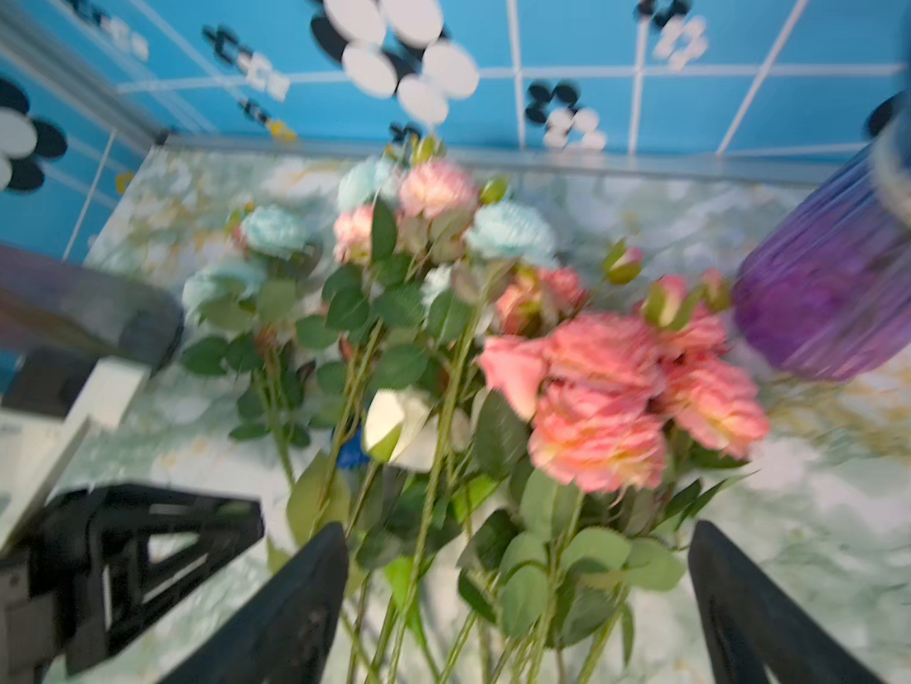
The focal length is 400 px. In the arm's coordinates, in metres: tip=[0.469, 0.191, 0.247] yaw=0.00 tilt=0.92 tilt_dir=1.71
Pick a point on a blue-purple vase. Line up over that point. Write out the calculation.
Blue-purple vase: at (845, 285)
Where the gripper would land: (557, 530)
Error right in the image ≈ 0.158 m
Error up in the image ≈ 0.110 m
Image right, in the arm's axes = (cos(yaw), sin(yaw)) = (cos(0.00), sin(0.00)) = (1.000, 0.000)
Image up, in the arm's axes = (-sin(yaw), cos(yaw)) = (0.000, 1.000)
Move = error right × image right + error up × image up = 0.158 × (1.000, 0.000) + 0.110 × (0.000, 1.000) = (0.158, 0.110) m
New position = tip + move = (0.469, 0.191) + (0.158, 0.110) = (0.627, 0.301) m
Length of the move = √(0.158² + 0.110²) = 0.193 m
Lined up before moving (within 0.02 m)? 0.193 ≥ 0.02, so no
